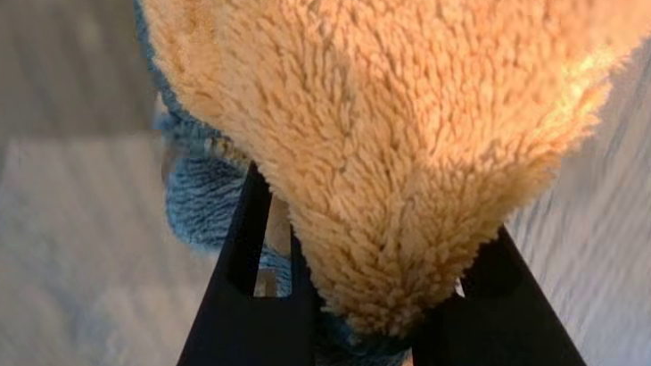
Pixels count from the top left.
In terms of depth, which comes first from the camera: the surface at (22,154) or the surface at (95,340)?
surface at (22,154)
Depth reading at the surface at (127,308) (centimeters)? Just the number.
18.6
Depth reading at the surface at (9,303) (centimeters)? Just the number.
17.5
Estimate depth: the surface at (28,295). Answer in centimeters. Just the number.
17.4
